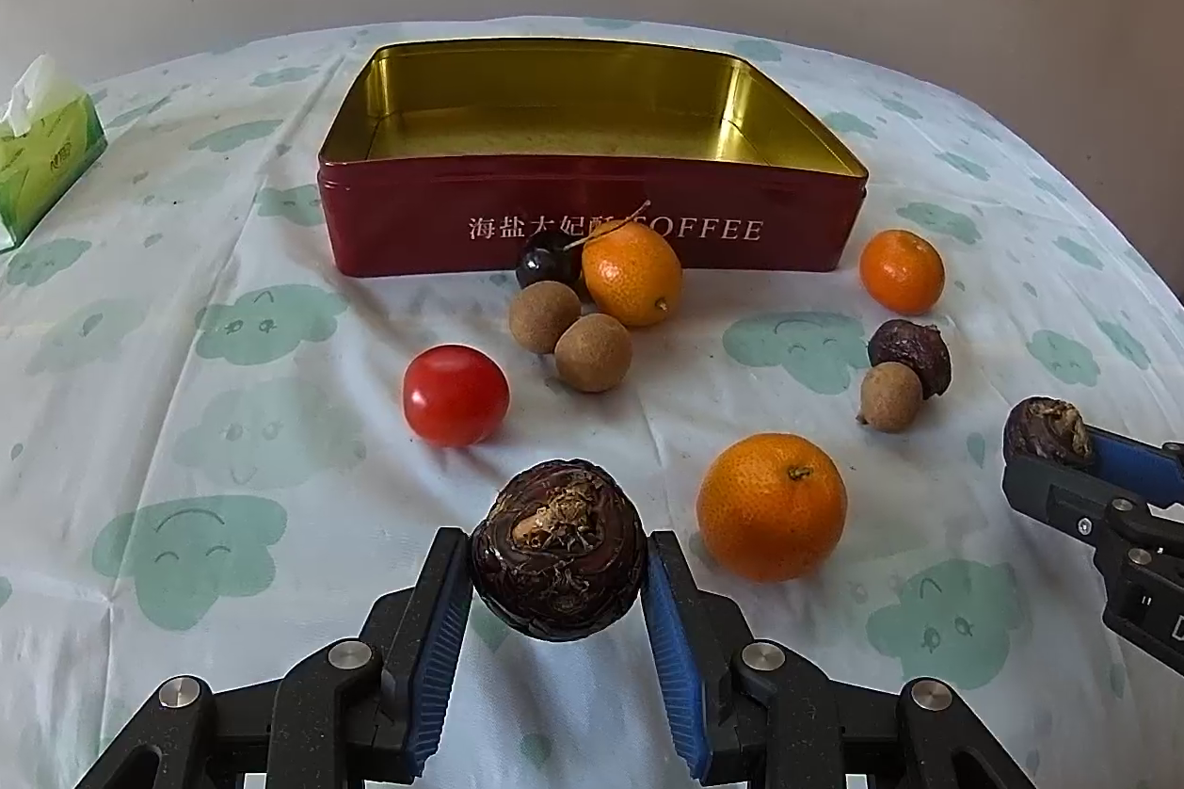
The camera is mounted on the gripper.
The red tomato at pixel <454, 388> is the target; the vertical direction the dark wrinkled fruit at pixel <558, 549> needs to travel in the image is up.
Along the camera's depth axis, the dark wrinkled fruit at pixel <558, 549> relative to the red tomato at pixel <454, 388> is closer.
